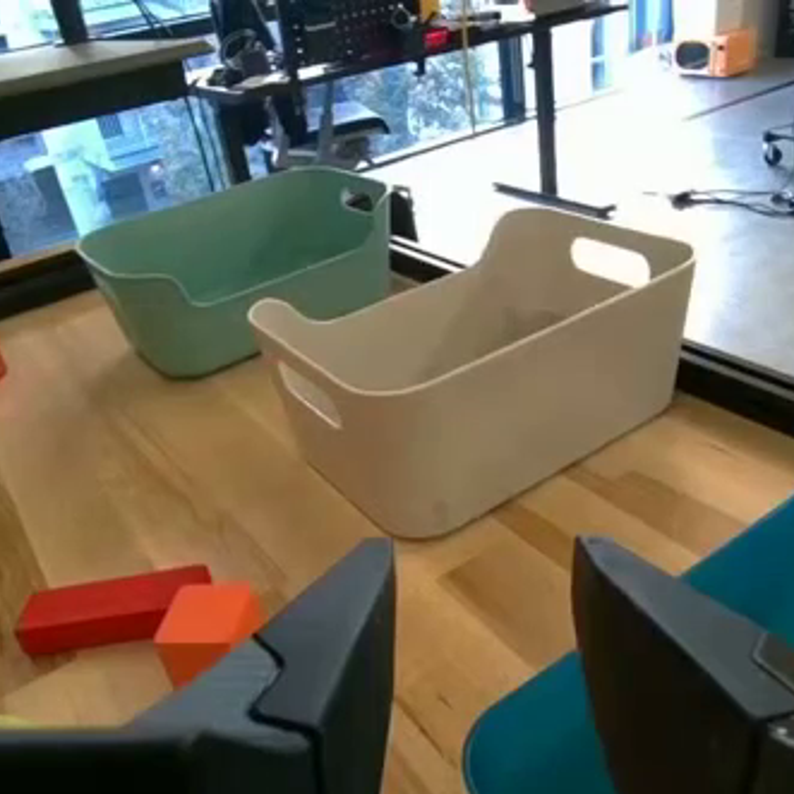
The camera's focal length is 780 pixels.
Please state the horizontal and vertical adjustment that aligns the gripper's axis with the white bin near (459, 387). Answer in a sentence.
Aligning the claw with the white bin near (459, 387) in the tool frame takes 0.5cm to the right and 3.5cm down.
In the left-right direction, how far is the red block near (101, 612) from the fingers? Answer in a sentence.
I'd say 14.0cm to the left.
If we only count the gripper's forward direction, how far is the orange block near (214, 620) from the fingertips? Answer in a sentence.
That'd be 14.3cm.
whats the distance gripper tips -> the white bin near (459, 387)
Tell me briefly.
approx 20.2cm
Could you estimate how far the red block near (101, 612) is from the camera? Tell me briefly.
31.7cm.
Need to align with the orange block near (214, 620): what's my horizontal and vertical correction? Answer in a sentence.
The move is 8.4cm to the left and 10.6cm down.
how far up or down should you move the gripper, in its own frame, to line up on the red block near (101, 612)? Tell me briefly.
12.4cm down relative to the gripper axis.
